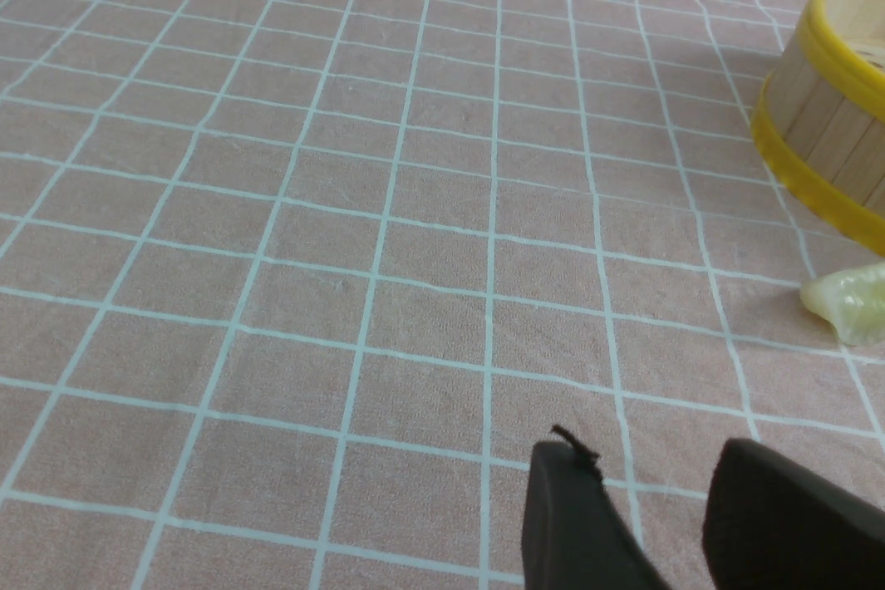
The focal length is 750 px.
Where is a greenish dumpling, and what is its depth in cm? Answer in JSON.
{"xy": [847, 300], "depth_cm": 32.8}
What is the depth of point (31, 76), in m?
0.389
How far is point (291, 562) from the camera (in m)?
0.222
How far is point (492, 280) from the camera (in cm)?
32.1
